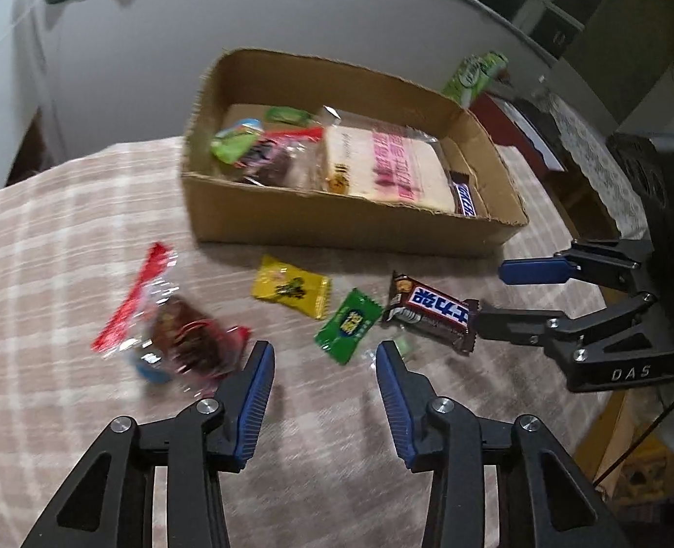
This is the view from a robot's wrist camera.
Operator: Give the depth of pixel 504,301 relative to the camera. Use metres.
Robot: 0.250 m
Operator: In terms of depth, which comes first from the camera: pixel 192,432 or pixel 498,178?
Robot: pixel 192,432
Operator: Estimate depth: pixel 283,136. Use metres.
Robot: 0.197 m
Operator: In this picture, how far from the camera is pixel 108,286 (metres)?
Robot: 0.149 m
